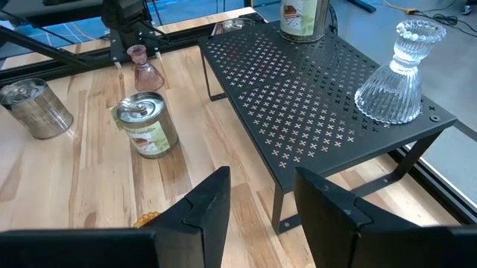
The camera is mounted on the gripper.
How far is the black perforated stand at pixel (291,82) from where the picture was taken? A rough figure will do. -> About 32 centimetres.
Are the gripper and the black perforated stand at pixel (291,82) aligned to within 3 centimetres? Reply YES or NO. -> NO
